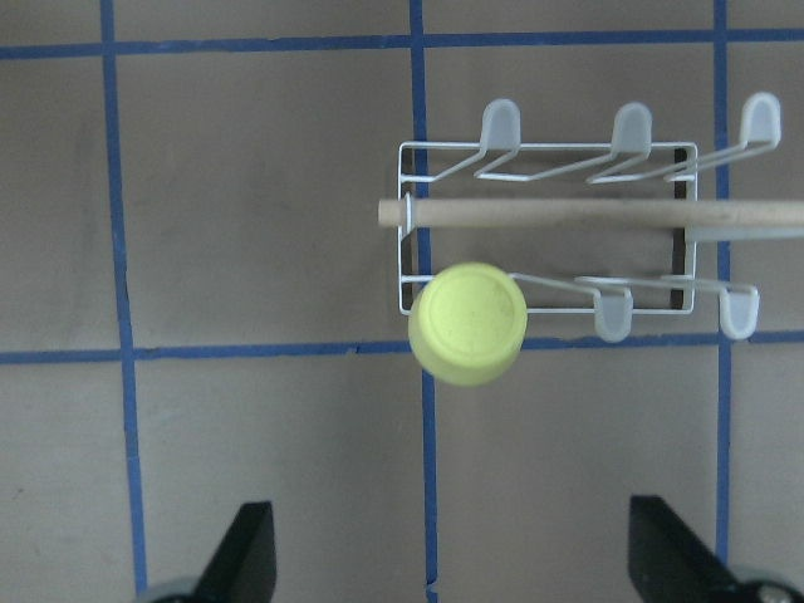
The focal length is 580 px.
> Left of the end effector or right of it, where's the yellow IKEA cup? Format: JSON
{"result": "right"}
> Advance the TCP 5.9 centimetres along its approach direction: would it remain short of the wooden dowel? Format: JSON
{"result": true}
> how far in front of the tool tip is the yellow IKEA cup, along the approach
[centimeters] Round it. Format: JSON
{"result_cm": 15}
